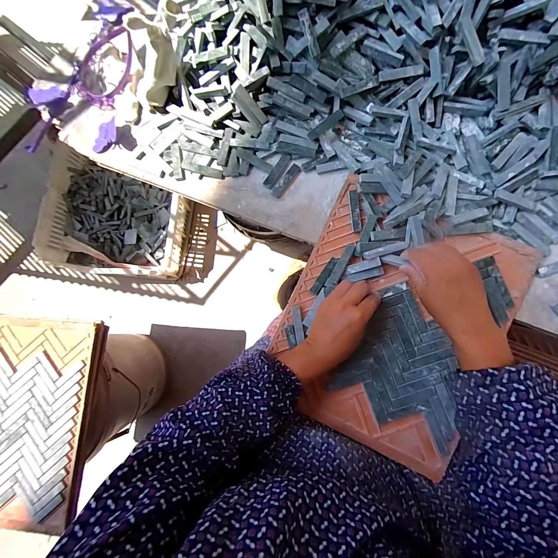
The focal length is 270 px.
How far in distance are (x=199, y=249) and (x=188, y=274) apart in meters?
0.089

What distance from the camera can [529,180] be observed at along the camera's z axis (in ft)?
1.284

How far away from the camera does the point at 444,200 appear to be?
39.1cm

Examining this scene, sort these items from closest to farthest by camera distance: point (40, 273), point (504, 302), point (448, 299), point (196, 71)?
point (448, 299), point (504, 302), point (196, 71), point (40, 273)

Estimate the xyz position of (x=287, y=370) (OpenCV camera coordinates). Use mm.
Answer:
(11, 117, 343)

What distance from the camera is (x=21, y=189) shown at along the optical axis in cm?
75.5

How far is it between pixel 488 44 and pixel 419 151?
0.161 metres

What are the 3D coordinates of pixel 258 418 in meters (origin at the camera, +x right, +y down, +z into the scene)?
(-0.025, 0.170, 0.326)

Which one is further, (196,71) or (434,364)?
(196,71)

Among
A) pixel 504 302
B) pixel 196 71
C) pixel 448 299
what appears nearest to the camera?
pixel 448 299

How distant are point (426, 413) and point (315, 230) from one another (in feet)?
1.013

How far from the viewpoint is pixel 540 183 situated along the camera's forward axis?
38.9 cm

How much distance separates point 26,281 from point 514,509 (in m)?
0.955

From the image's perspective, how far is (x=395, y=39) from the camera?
0.380m

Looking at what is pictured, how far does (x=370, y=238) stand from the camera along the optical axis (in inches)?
15.42

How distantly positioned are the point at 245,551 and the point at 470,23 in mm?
626

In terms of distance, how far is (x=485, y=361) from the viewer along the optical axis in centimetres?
28.7

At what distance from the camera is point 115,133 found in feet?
1.358

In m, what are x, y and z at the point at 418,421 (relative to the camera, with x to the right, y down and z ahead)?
(0.199, 0.204, 0.382)

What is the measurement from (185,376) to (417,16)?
0.938 meters

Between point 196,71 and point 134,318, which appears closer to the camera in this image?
point 196,71

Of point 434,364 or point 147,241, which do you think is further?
point 147,241

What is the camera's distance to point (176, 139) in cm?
42.8
